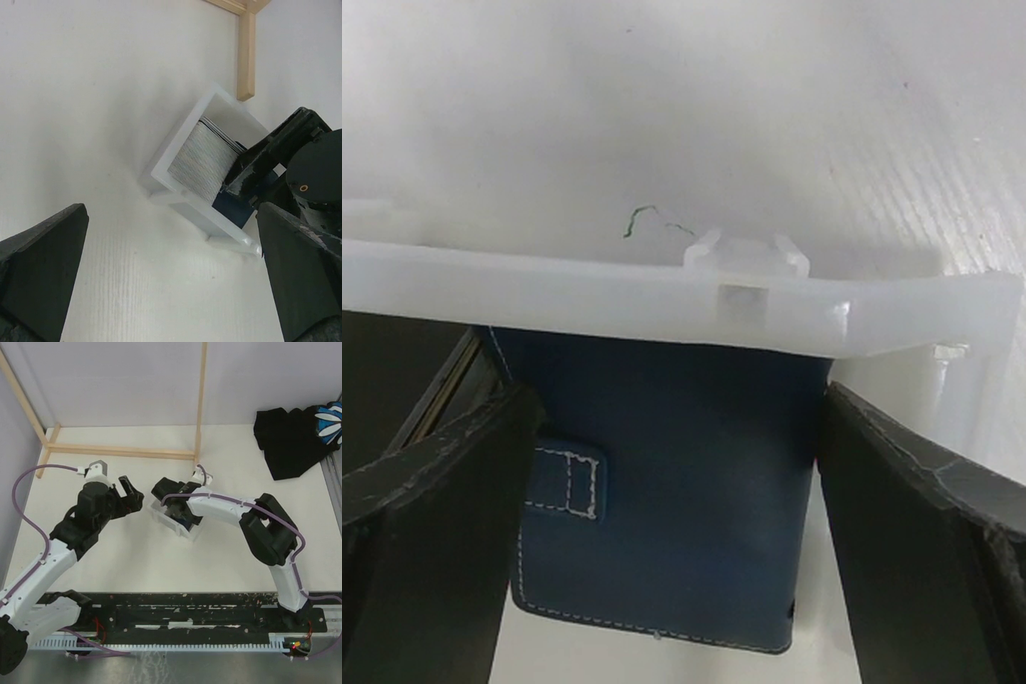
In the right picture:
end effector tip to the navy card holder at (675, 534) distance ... 1.2 inches
